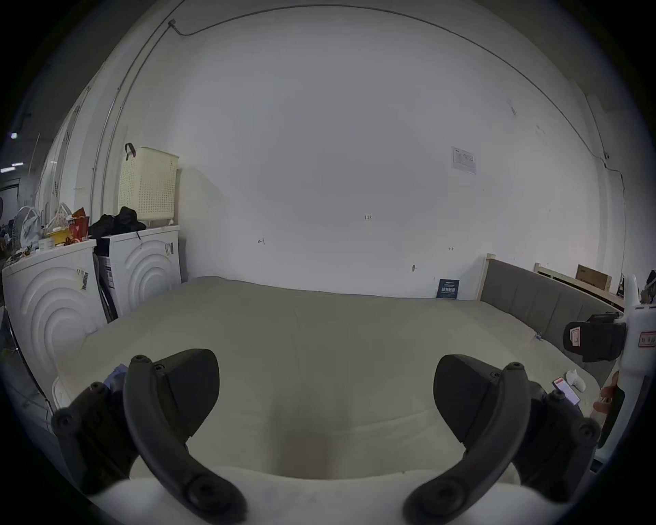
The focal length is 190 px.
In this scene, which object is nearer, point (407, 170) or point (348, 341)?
point (348, 341)

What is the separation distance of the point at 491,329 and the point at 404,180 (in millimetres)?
969

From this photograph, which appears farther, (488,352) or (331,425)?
(488,352)

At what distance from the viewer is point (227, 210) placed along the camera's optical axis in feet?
3.668

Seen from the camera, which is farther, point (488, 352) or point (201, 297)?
point (201, 297)

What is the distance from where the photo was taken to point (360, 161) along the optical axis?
1.043 m

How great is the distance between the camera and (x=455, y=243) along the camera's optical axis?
1.139m

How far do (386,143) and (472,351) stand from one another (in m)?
1.185

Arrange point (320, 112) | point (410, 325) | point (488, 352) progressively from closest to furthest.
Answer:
point (488, 352) < point (410, 325) < point (320, 112)

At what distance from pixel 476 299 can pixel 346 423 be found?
1.372 m

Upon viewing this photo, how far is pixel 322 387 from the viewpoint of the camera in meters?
0.436

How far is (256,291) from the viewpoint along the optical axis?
1.055m

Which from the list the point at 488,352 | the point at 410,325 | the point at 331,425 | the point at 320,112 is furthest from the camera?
the point at 320,112

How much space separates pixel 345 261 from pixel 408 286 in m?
0.453

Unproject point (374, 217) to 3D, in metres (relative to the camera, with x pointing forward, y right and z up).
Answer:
(1.116, 0.276, 0.276)

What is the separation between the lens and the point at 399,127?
0.981m

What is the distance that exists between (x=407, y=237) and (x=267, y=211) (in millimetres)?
880

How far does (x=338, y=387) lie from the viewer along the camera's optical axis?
0.442 meters

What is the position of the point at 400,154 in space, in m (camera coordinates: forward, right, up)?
(1.026, 0.446, 0.672)

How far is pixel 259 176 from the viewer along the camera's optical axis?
1070mm

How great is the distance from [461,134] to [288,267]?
5.055 ft

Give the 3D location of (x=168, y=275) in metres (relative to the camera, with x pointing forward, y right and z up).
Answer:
(0.965, -1.023, -0.078)

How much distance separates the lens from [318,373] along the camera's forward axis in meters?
0.491
